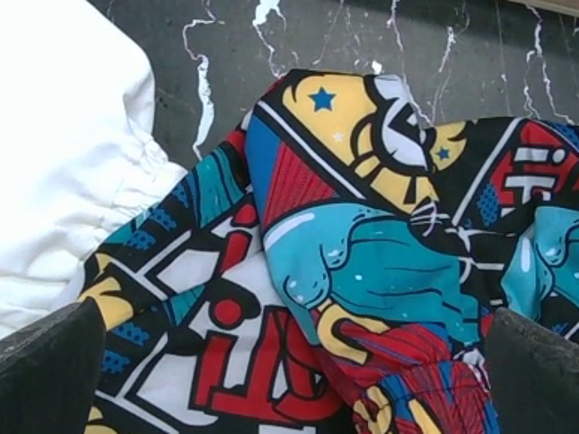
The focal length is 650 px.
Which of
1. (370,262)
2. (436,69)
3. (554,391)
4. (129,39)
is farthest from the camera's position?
(436,69)

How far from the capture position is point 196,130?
0.331 m

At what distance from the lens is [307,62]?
0.342 m

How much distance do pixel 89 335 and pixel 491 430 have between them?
0.522ft

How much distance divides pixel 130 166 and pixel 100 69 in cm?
5.1

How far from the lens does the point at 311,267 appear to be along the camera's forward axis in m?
0.265

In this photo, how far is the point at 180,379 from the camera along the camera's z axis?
256 mm

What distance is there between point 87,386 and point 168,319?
4.53 inches

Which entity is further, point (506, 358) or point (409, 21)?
point (409, 21)

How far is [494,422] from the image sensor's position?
23.8 centimetres

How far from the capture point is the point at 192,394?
0.257 meters

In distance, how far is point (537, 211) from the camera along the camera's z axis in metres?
0.307

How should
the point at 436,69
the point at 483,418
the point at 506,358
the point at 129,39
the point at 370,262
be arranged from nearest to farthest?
the point at 506,358, the point at 483,418, the point at 370,262, the point at 129,39, the point at 436,69

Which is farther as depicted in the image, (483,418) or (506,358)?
(483,418)

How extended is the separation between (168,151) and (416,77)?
13.6cm

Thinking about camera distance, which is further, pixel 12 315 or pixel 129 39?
pixel 129 39

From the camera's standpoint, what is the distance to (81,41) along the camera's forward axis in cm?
30.9

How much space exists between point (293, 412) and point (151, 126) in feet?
0.508

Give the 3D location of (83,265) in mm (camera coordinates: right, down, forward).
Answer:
(-88, 21, 276)

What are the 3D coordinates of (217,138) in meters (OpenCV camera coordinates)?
(-0.036, -0.040, 0.331)

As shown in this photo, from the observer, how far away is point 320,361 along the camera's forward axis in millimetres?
262

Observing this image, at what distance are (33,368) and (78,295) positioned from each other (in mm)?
153

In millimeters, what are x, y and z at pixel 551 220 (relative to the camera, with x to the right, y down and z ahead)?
(123, 2, 302)
